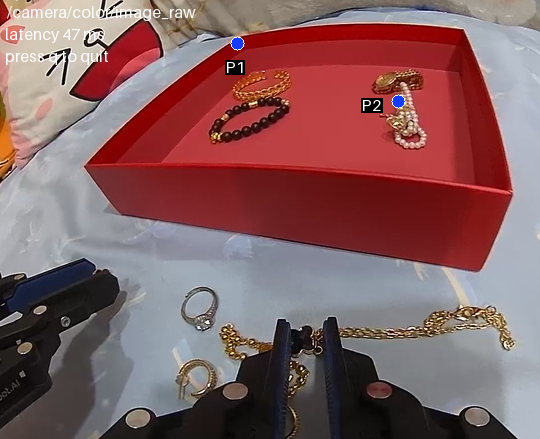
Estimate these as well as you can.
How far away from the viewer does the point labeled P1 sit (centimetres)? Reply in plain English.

About 32.1 cm from the camera.

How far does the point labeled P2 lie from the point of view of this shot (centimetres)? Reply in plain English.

Looks like 20.8 cm.

